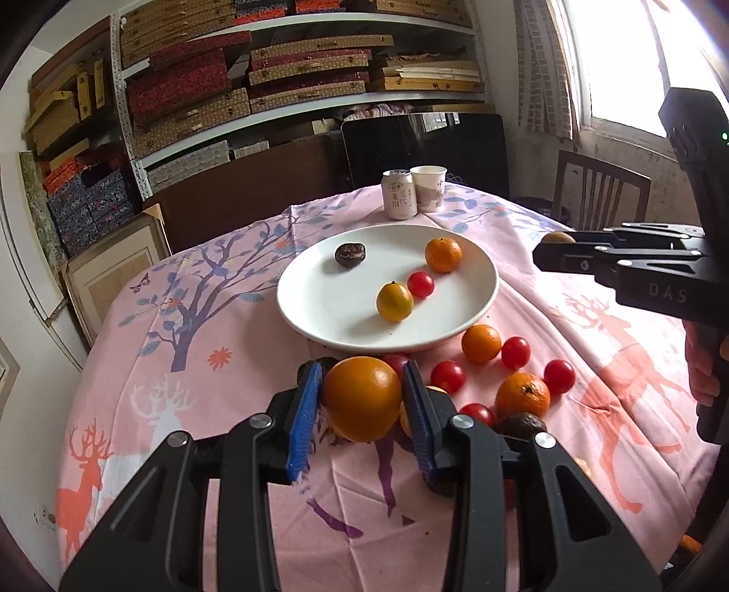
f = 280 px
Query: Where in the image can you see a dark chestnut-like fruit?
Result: (350,256)
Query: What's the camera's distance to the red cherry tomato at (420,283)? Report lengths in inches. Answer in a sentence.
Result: The red cherry tomato at (420,283) appears at a camera distance of 11.9 inches.
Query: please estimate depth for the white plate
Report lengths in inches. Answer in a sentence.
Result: Along the camera's viewing axis, the white plate is 12.6 inches out.
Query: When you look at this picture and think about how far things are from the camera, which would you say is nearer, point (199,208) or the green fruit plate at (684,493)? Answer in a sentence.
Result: I can't find the green fruit plate in this picture.
